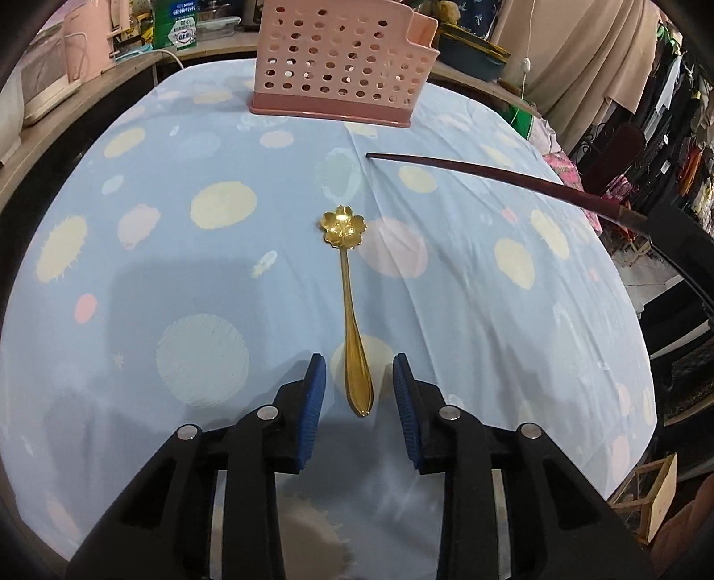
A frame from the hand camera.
Find the distance between pixel (x=283, y=122) and pixel (x=288, y=416). Measure in centimetres. Tell me briefly.
25.9cm
Which has the lower depth value, pixel (x=283, y=122) or pixel (x=133, y=339)? Tell me briefly.
Pixel (x=133, y=339) is in front.
Compute the depth of pixel (x=233, y=298) in camera coordinates. Measure in centimetres. Tell me briefly.
The camera is 13.2cm from pixel (x=233, y=298).
Tell me the distance from the viewpoint to pixel (x=274, y=358). Measure in centimetres. Tell me briefly.
That's 12.2cm.
distance camera pixel (x=437, y=150)
Measure in centimetres. Tell me briefly.
25.9cm, roughly.
Depth check: which is nearer the camera, pixel (x=288, y=416) or pixel (x=321, y=254)? Tell me briefly.
Pretty sure it's pixel (x=288, y=416).
